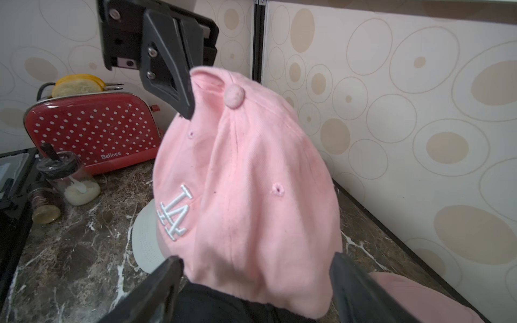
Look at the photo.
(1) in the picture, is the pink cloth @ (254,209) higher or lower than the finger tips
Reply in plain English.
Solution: In the picture, the pink cloth @ (254,209) appears higher than the finger tips.
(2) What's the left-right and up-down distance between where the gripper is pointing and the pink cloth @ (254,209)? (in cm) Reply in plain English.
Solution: 0.3 cm to the left and 1.8 cm up, then it's aligned.
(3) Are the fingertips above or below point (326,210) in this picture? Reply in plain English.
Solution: The fingertips appear below point (326,210) in the picture.
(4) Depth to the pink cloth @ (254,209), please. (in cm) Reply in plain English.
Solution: Depth: 10.4 cm.
